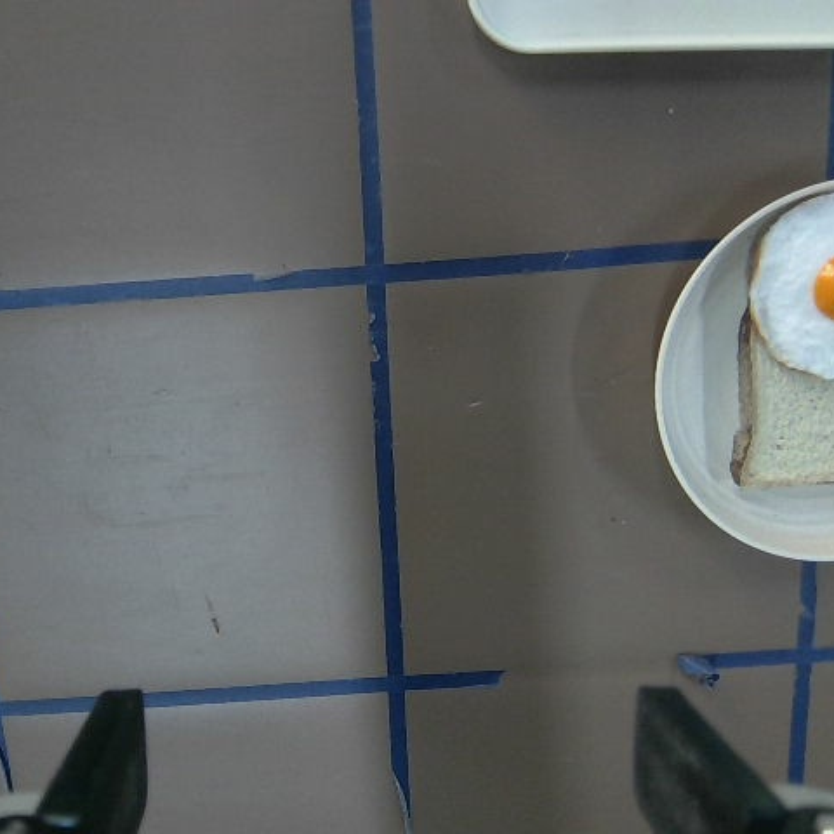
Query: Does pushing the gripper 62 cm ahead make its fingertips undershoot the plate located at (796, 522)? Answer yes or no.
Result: No.
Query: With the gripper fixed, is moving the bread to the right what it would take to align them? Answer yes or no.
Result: No.
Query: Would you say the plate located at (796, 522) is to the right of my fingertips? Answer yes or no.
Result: Yes.
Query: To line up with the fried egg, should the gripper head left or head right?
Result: Right.
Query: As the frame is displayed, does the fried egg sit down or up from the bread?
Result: Up.
